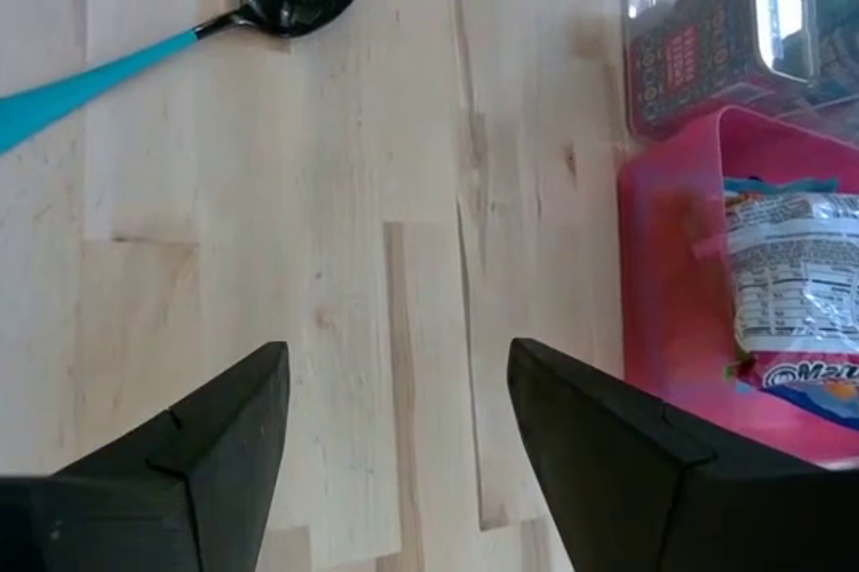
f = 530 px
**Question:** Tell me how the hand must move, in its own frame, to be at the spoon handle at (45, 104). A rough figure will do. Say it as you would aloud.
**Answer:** fourteen centimetres left, five centimetres up, twelve centimetres forward

